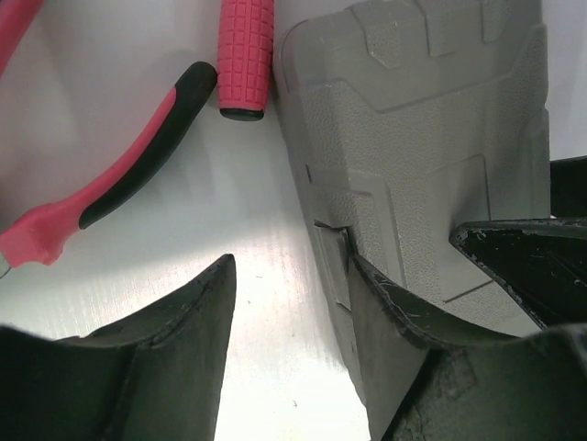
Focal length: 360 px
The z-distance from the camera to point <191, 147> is 16 cm.
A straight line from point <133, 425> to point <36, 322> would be 13 cm long.
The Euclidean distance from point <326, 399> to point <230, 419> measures 6 cm.
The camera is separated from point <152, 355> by 6 cm.
